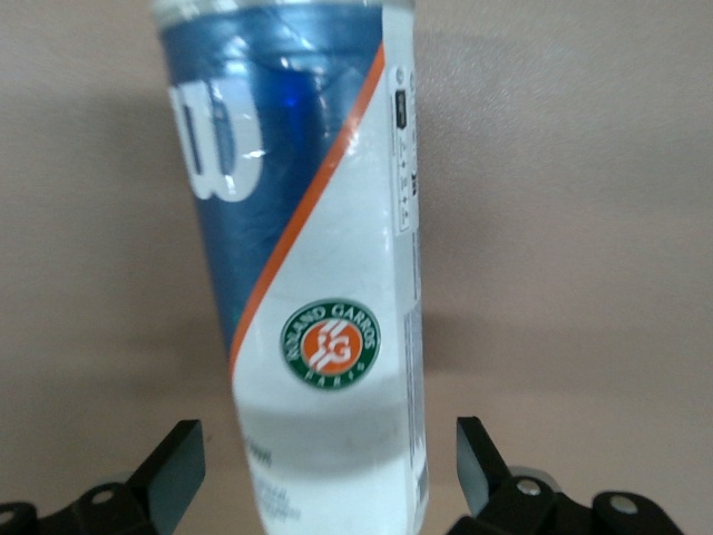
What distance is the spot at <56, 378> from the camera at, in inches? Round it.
8

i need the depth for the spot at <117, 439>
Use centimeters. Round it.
22

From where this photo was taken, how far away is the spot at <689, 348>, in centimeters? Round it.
20

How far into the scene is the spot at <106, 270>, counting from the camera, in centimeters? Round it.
19

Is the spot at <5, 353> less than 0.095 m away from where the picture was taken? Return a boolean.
false

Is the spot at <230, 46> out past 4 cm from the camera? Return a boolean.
true

